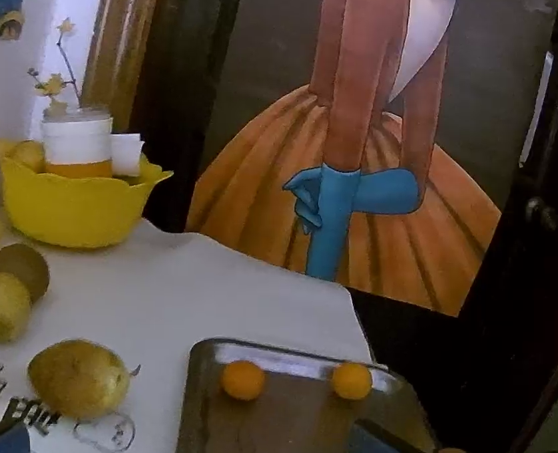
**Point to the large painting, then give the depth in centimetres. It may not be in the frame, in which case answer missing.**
(369, 109), 90.3 centimetres

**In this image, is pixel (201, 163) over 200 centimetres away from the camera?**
No

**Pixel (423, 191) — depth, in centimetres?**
95.3

